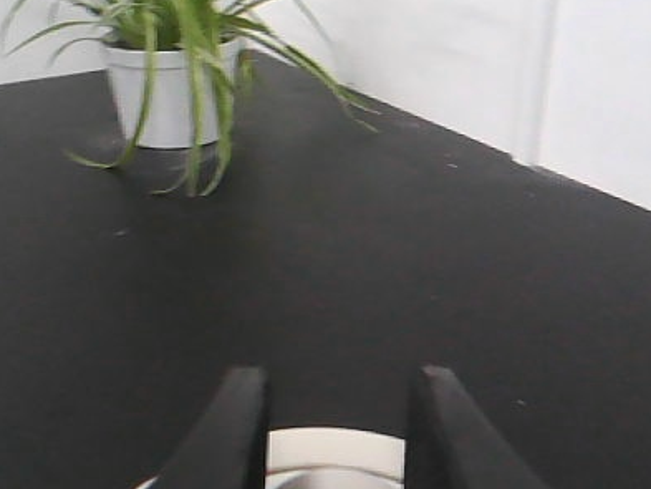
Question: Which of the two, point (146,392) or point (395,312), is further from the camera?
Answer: point (395,312)

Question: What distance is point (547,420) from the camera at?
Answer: 23.1 inches

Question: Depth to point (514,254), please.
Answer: 32.2 inches

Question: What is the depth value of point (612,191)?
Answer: 35.4 inches

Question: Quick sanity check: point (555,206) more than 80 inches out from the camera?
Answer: no

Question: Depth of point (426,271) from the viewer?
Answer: 31.2 inches

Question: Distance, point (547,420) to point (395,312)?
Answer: 7.1 inches

